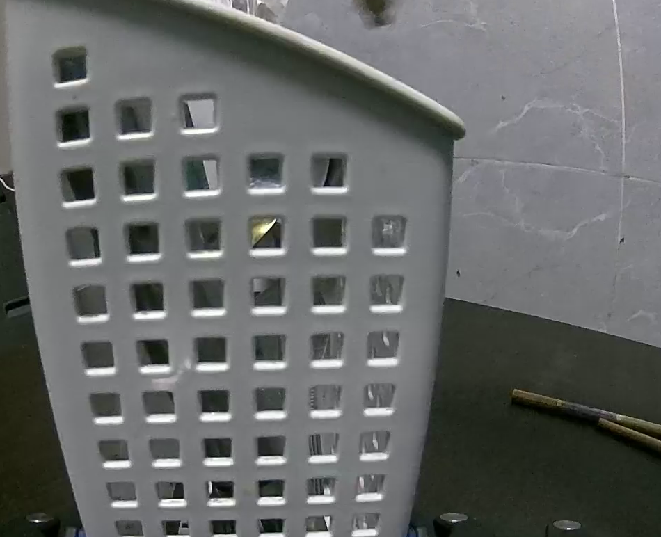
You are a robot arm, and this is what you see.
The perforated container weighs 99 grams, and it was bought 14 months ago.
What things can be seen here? A perforated container, thin sticks, a dark surface, a marbled wall.
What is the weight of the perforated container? The perforated container weighs 99 grams.
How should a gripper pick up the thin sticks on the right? Pinch one gently across its middle.
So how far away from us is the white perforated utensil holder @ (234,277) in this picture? 2.9 inches.
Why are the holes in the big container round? They aren't round; they're roughly square.
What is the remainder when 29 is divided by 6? The remainder is 5.
